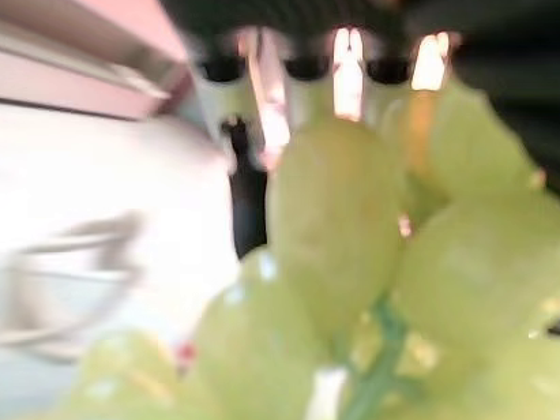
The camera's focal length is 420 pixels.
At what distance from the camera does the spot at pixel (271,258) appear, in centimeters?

about 8.2 centimeters

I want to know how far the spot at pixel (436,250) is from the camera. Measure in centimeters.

about 6.9 centimeters

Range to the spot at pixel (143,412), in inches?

about 2.6 inches

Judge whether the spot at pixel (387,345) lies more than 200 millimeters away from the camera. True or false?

false

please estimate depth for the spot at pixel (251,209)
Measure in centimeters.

about 13.9 centimeters

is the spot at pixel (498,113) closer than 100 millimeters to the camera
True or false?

true

